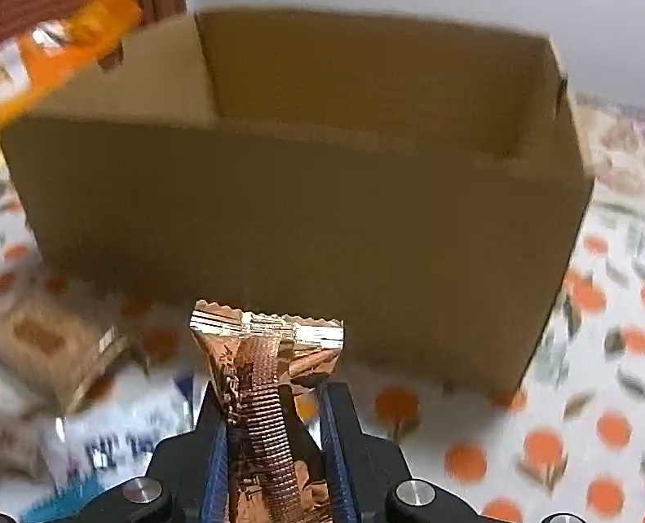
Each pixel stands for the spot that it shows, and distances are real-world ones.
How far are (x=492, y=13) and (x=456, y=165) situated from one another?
2.003 metres

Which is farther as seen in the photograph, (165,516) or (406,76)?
(406,76)

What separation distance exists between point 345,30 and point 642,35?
6.311 ft

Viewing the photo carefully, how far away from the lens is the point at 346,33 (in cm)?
37.7

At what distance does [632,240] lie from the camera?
13.05 inches

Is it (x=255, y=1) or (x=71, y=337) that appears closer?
(x=71, y=337)

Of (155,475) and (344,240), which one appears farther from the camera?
(344,240)

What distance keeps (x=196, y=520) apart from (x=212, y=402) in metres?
0.037

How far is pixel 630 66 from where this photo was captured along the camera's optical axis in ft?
5.549

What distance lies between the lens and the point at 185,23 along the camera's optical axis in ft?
1.295

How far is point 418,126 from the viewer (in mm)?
401

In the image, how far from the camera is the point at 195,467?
0.084 meters

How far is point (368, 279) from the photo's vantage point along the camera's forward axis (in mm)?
214

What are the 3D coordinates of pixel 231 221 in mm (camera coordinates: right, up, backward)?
(-41, 18, -221)

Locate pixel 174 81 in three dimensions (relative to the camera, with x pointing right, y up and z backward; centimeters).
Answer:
(-12.4, 15.4, -39.3)

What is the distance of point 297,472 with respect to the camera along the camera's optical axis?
0.109 m

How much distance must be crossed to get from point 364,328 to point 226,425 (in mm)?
138

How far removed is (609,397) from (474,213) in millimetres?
142

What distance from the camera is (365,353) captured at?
0.247 metres

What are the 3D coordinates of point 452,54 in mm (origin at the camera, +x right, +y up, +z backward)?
(103, 159, -357)

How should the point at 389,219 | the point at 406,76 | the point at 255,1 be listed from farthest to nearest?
the point at 255,1 → the point at 406,76 → the point at 389,219

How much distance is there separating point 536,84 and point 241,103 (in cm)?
26.1

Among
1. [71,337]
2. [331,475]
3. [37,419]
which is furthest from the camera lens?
[71,337]
